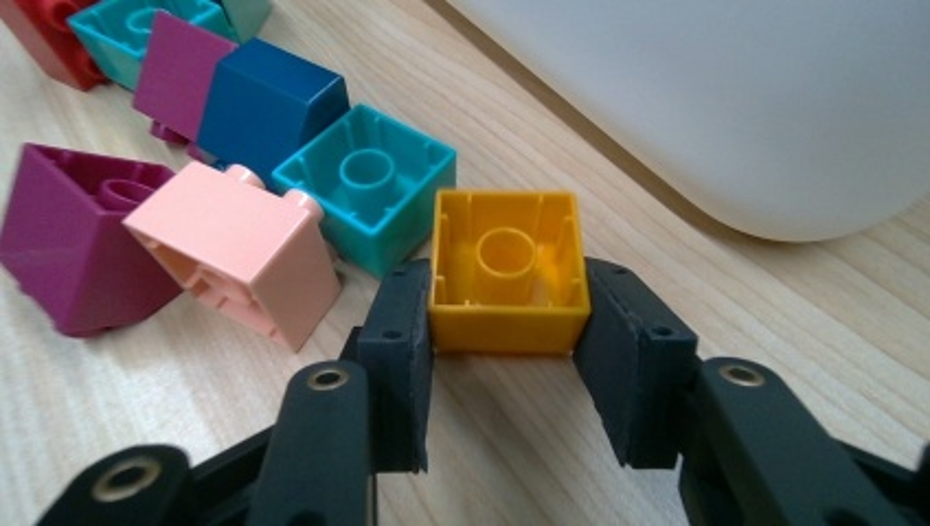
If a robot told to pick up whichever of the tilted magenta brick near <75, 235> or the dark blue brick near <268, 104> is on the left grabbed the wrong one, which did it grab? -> the dark blue brick
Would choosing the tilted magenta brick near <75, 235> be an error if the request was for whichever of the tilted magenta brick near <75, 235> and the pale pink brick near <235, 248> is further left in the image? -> no
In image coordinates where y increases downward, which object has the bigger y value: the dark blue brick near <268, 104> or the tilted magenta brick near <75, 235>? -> the tilted magenta brick
